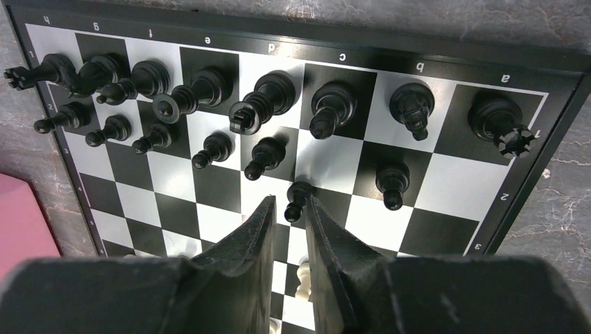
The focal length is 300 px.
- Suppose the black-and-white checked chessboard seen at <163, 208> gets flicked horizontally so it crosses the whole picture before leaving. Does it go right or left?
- right
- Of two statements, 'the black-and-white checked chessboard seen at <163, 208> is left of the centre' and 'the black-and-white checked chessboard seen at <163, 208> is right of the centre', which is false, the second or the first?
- the second
